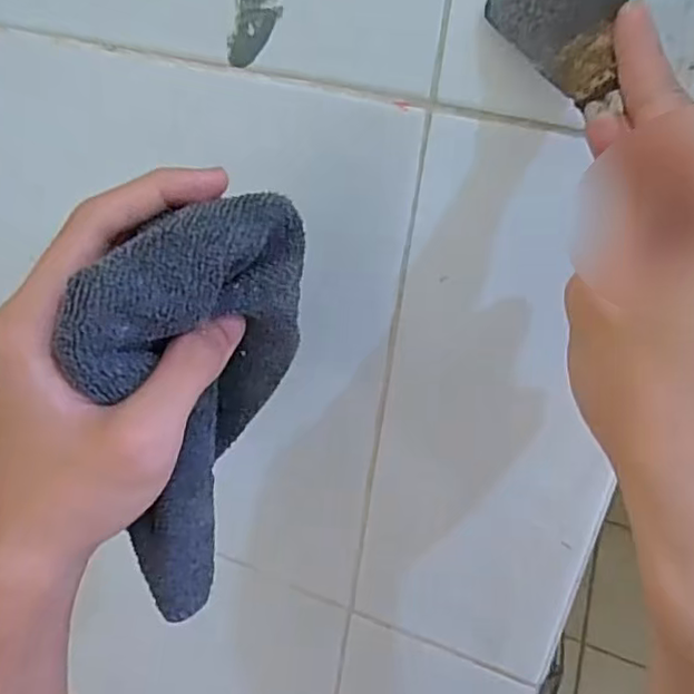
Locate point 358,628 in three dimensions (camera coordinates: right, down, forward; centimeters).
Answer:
(0.7, 17.4, 42.7)

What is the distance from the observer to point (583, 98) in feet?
0.778

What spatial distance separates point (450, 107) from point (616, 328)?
13.7cm

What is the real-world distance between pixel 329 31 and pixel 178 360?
0.502ft

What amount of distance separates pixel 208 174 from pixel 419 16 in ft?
0.349

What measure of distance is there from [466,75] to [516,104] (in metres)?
0.023

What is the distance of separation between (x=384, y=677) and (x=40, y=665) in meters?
0.255

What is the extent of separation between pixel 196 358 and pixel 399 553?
20.7 cm

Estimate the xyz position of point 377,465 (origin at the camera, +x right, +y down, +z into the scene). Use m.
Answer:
(0.016, 0.063, 0.372)

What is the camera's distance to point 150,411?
230mm

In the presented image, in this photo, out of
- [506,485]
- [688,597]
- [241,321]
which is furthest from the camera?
[506,485]

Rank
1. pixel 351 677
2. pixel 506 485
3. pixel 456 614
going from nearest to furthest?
pixel 506 485 < pixel 456 614 < pixel 351 677

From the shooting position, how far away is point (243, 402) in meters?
0.291

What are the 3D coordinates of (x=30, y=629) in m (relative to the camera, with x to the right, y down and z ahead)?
(-0.108, 0.097, 0.237)

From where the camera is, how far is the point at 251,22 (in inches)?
11.73

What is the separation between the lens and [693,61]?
243 millimetres

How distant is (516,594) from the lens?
1.186 ft

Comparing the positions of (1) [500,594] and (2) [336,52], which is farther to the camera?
(1) [500,594]

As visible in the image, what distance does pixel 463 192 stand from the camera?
29.4 cm

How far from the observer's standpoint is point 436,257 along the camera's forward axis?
0.312 m

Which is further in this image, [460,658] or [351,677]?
[351,677]

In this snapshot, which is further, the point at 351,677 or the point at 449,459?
the point at 351,677

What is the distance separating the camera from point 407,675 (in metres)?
0.425
